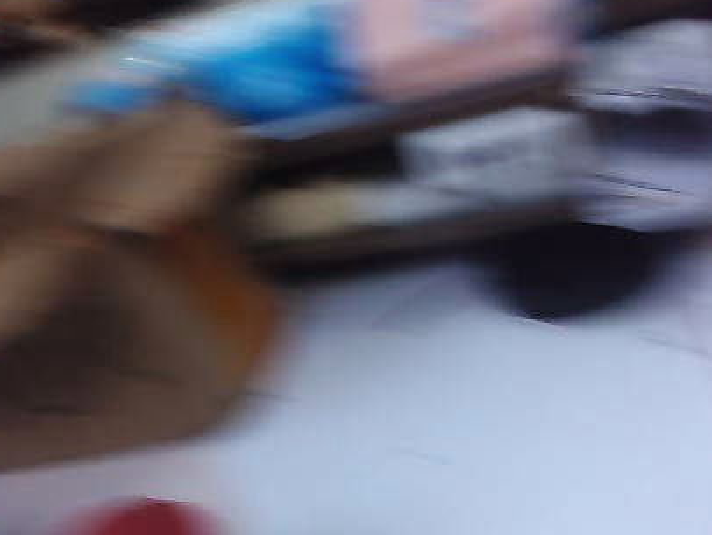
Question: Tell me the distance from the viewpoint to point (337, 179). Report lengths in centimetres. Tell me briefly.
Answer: Roughly 48.5 cm from the viewpoint.

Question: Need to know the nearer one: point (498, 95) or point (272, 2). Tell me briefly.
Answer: Point (498, 95), by the look of it.

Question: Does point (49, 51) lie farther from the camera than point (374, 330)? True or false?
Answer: true

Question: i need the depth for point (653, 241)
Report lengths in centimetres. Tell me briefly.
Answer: Close to 42.4 cm.

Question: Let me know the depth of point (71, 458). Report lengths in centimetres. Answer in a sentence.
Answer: Its depth is about 44.1 cm.

